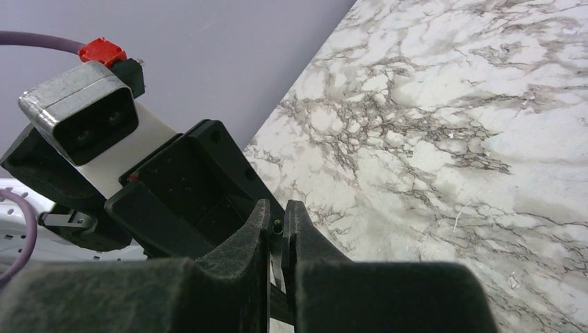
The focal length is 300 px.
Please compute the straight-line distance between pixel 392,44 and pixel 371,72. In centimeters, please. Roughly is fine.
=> 7 cm.
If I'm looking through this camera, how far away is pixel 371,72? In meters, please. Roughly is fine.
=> 0.58 m.
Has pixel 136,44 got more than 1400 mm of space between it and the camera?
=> No.
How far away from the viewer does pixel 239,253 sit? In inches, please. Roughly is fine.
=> 3 in.
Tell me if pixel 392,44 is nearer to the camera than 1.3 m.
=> Yes.
